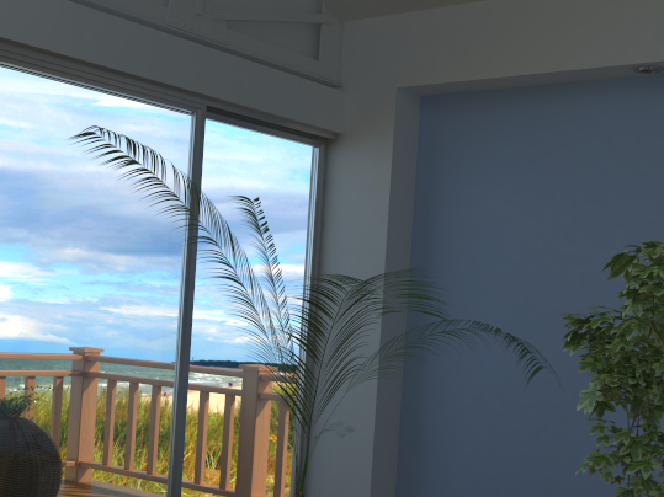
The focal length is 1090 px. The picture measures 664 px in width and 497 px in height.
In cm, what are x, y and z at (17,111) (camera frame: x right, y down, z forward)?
(-113, -49, 403)

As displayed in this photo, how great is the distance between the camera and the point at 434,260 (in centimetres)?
519

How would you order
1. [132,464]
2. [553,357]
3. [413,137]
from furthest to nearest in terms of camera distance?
[413,137]
[553,357]
[132,464]

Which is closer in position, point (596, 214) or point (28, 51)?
point (28, 51)

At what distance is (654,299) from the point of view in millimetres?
3459

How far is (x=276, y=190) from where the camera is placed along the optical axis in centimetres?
517

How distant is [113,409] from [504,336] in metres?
1.75

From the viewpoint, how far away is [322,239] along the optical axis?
17.7ft

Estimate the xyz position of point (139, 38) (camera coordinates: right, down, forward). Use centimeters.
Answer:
(-75, -82, 437)

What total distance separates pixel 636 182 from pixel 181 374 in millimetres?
2078

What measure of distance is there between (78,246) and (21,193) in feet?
1.03

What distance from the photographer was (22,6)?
13.0 feet

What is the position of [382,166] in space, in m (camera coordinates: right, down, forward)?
(0.24, -0.38, 5.19)

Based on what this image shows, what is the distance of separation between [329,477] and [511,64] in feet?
6.91

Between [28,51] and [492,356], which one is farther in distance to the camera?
[492,356]

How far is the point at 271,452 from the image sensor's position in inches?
203

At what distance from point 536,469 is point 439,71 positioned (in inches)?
72.7

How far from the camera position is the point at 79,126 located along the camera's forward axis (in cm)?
423

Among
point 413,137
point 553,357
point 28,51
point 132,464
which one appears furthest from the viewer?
point 413,137

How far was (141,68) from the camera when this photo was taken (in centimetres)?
438

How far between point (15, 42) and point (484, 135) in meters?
2.15

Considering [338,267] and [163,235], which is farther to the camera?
[338,267]

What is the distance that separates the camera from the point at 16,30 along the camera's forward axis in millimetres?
3940
